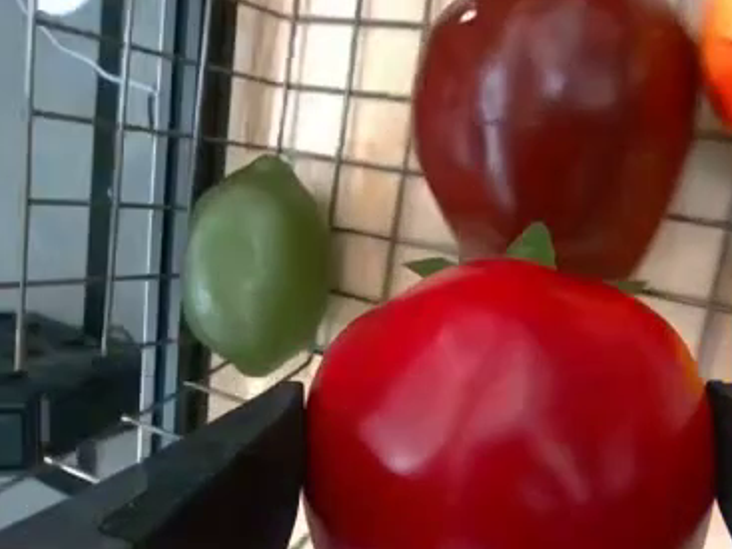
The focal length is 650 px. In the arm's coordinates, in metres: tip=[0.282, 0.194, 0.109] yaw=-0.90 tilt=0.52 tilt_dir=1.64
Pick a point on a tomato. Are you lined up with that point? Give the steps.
Tomato: at (511, 432)
Where the gripper would land: (507, 408)
Gap right in the image ≈ 0.010 m
Gap up in the image ≈ 0.003 m
Image right, in the arm's axes = (cos(yaw), sin(yaw)) = (cos(-0.90), sin(-0.90)) = (0.622, -0.783)
Image up, in the arm's axes = (-sin(yaw), cos(yaw)) = (0.783, 0.622)
Move = gap right · image right + gap up · image up = 0.010 · (0.622, -0.783) + 0.003 · (0.783, 0.622) = (0.009, -0.006) m
Target = tip + move = (0.282, 0.194) + (0.009, -0.006) = (0.291, 0.188) m
Distance to move = √(0.009² + (-0.006)²) = 0.011 m
Lined up (within 0.02 m)? 0.011 < 0.02, so yes
